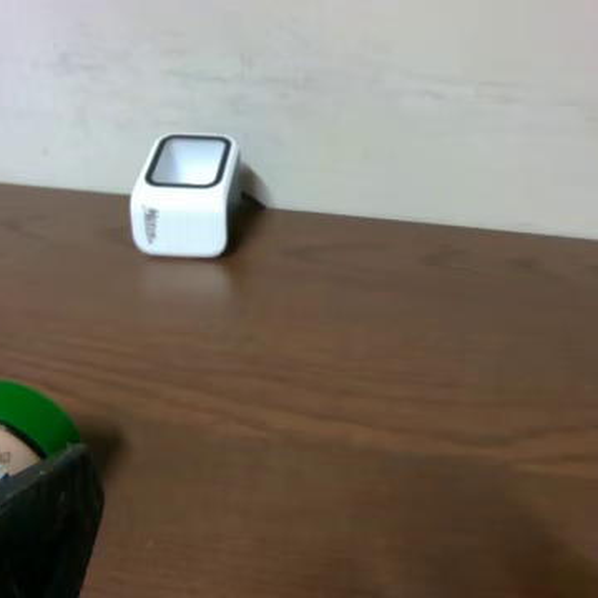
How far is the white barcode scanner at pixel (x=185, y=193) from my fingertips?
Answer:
I'd put it at 43.9 cm.
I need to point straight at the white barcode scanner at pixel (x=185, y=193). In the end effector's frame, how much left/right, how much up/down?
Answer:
It's 16.6 cm to the left and 4.5 cm down.
